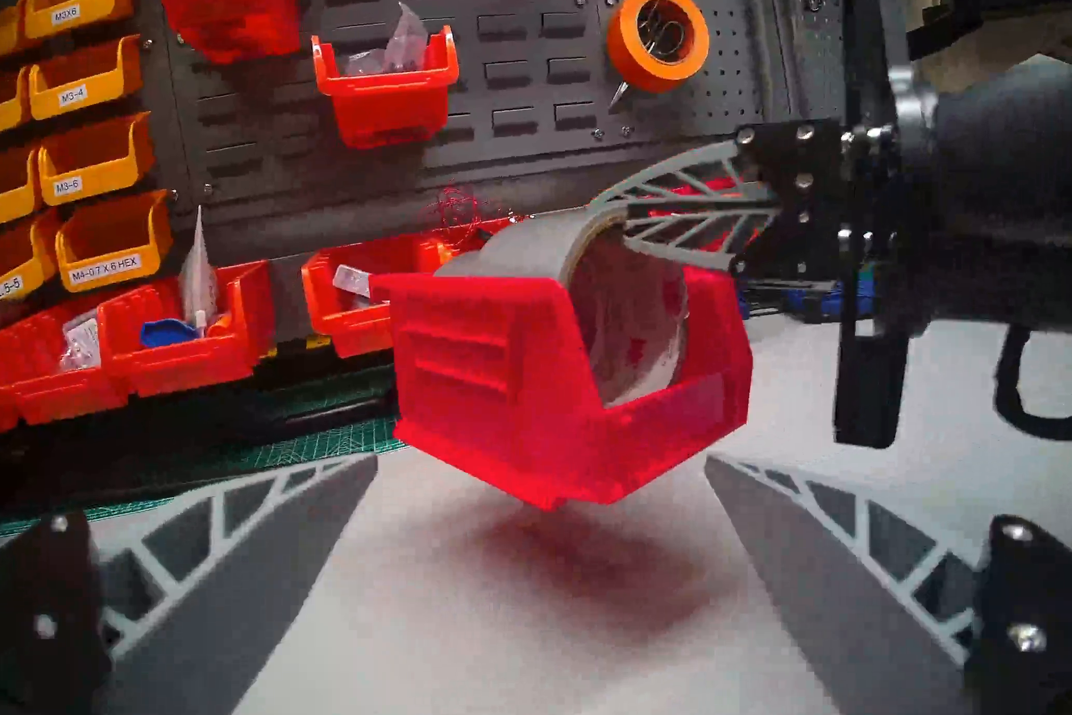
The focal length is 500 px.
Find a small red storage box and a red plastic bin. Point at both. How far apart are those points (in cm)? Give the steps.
Small red storage box: pixel (228, 356), depth ≈ 33.8 cm
Red plastic bin: pixel (495, 385), depth ≈ 17.2 cm
Gap in the image plane ≈ 20.4 cm
Depth gap = 33.8 - 17.2 = 16.6 cm
Distance = √(gap in the image plane² + depth gap²) = √(20.4² + 16.6²) = 26.3 cm
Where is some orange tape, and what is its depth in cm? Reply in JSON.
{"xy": [648, 73], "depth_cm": 53.3}
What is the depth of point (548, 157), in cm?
57.2
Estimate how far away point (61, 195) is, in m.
0.355
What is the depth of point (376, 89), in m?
0.351
